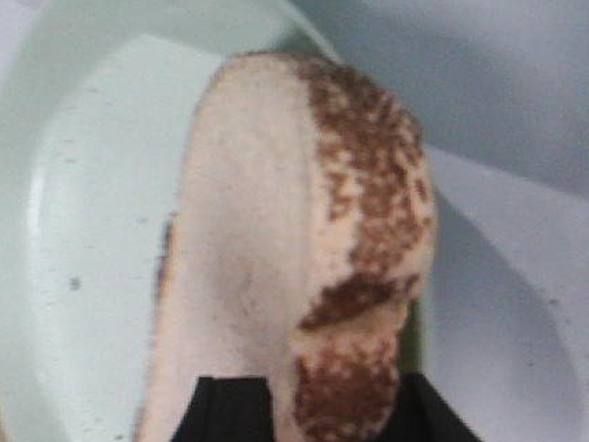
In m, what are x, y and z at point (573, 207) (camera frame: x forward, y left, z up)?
(0.115, -0.048, 0.002)

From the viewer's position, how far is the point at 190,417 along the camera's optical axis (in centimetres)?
9.0

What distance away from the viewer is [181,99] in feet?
0.561

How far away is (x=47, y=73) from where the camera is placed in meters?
0.206

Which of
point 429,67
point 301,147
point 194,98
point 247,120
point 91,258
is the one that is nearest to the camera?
point 301,147

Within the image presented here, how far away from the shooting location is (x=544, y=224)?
0.118m

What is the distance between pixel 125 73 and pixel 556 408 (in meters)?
0.135

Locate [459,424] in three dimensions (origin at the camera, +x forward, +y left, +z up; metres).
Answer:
(0.089, -0.022, -0.027)

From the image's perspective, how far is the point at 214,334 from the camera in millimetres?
128

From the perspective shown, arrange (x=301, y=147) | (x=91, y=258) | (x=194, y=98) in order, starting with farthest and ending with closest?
(x=91, y=258) → (x=194, y=98) → (x=301, y=147)

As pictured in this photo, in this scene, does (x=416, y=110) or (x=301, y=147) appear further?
(x=416, y=110)

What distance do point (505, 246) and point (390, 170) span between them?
50 millimetres

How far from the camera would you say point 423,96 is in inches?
5.13

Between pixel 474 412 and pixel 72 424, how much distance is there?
0.455ft

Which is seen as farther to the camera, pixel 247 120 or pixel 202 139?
pixel 202 139

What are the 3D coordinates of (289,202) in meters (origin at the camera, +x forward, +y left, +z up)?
(0.087, 0.001, 0.002)

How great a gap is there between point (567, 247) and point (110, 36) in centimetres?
13.0

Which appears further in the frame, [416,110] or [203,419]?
[416,110]

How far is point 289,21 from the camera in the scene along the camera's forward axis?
5.60 inches

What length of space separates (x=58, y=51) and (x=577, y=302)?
15.8cm

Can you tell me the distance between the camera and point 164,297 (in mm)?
167

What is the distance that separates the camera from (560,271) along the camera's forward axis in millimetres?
117

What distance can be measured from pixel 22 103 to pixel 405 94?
13.7 centimetres
